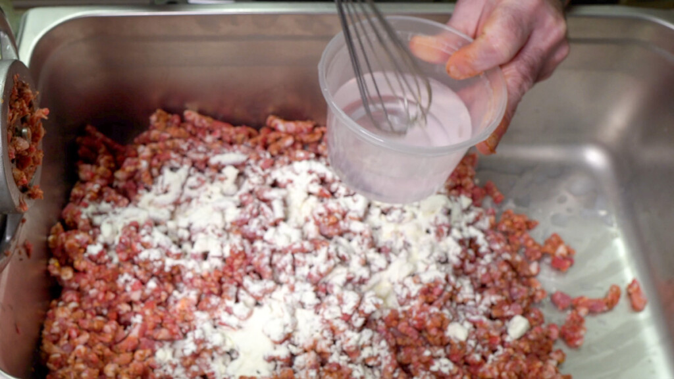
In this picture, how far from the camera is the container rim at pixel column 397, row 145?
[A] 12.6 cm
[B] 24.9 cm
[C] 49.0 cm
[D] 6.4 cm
C
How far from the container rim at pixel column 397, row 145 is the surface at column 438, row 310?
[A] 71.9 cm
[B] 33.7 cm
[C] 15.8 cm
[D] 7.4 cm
C
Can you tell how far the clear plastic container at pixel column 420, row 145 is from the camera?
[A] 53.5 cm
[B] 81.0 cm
A
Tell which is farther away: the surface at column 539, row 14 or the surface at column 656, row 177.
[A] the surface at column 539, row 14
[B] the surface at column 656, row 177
B
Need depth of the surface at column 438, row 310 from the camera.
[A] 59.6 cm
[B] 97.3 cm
A
